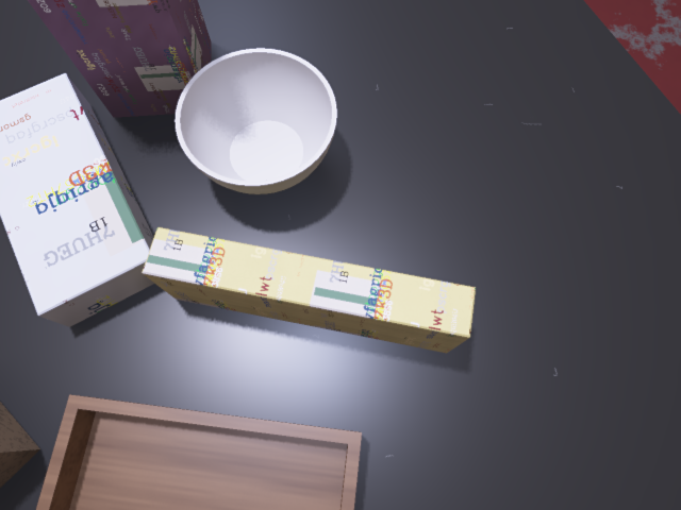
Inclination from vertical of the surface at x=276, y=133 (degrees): 90
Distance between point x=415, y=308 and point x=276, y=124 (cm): 15.5
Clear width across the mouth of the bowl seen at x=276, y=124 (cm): 8.2
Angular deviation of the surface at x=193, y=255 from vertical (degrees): 90
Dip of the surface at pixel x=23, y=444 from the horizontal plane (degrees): 90
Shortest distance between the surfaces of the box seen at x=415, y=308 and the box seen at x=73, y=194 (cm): 0.7
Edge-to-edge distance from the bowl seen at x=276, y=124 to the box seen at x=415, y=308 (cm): 3.2
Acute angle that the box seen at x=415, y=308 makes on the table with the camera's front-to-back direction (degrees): 79
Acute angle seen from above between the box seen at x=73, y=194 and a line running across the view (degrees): 60
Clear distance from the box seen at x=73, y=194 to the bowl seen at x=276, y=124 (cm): 4.1
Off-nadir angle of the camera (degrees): 19
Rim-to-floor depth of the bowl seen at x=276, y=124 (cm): 4.0
